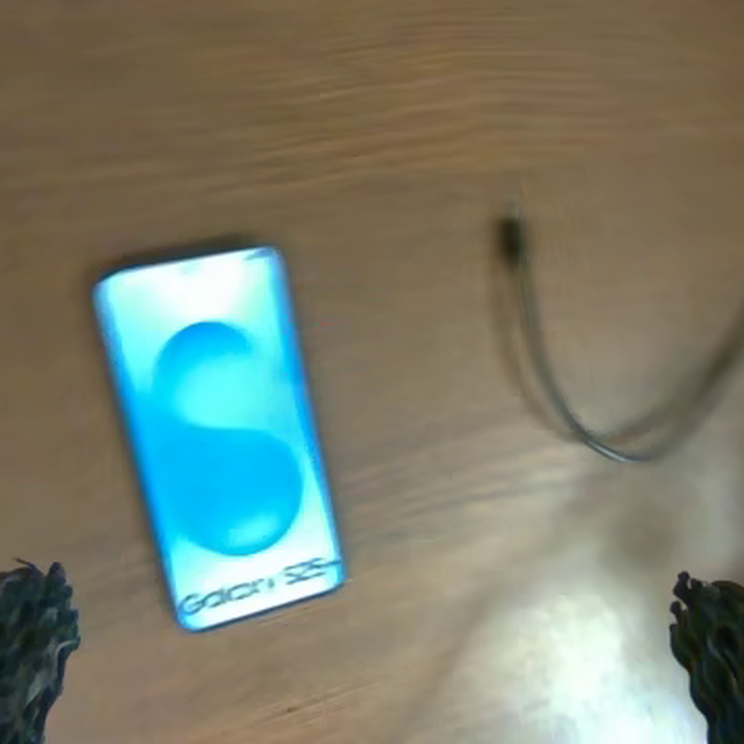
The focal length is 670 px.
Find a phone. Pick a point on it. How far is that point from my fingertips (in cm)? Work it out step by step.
Where the fingertips would meet: at (380, 610), depth ≈ 9.5 cm
Phone: at (195, 317), depth ≈ 28.1 cm
Ahead = object depth - fingertip depth = 28.1 - 9.5 = 18.6 cm
Right of the fingertips ≈ -7.9 cm
Down from the fingertips ≈ -5.7 cm
Straight-line distance = √(ahead² + right² + down²) = √(18.6² + (-7.9)² + (-5.7)²) = 21.0 cm
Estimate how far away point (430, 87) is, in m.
0.31
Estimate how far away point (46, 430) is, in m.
0.28
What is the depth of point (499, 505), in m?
0.34
